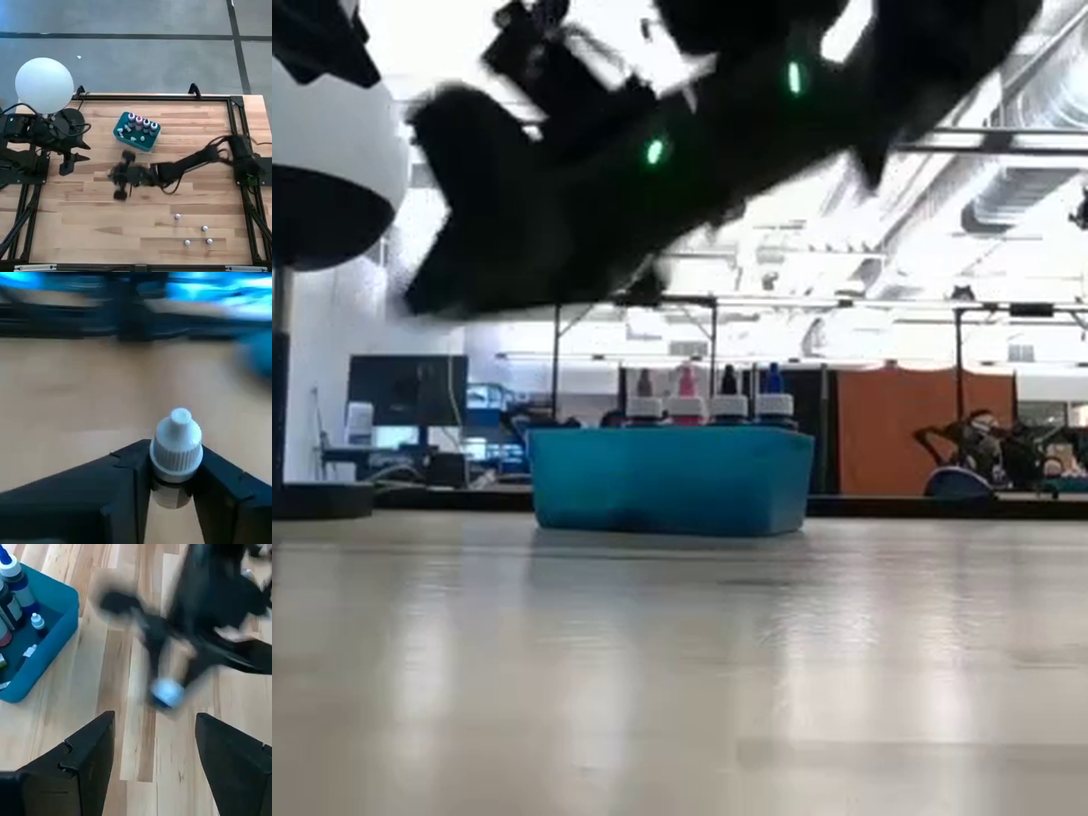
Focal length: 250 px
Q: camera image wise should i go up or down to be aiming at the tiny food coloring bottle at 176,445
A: up
